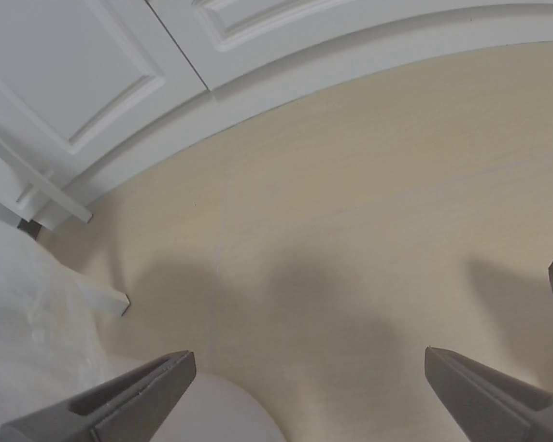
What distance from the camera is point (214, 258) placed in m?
0.29

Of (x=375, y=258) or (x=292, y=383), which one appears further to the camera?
(x=375, y=258)

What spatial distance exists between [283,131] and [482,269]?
31.8cm

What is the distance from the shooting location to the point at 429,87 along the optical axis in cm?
29.4

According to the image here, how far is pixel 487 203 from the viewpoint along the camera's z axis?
0.18 meters

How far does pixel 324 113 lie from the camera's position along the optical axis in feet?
1.17

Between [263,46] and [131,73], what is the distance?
0.718 feet

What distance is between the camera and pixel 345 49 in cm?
33.6

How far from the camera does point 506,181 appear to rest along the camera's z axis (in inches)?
7.12

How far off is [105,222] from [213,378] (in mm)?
457

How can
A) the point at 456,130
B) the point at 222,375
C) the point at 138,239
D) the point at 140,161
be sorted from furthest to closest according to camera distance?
1. the point at 140,161
2. the point at 138,239
3. the point at 456,130
4. the point at 222,375

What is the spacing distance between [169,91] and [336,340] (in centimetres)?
43.5

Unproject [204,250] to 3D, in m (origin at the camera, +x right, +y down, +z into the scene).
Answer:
(-0.091, 0.037, 0.311)

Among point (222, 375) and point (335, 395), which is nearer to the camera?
point (335, 395)

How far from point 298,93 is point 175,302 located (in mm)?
372

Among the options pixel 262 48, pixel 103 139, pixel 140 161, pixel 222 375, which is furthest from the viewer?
pixel 140 161

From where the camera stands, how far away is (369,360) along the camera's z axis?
0.544 feet

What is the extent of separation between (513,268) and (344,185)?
0.599 ft

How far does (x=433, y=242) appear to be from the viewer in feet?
0.62

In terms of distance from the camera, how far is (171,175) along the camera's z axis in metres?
0.46

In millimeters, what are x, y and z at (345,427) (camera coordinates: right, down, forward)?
(47, 152, 146)

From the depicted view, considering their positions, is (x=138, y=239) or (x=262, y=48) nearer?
(x=262, y=48)

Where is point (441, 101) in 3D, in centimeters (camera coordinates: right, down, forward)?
(21.4, -16.2, 27.1)
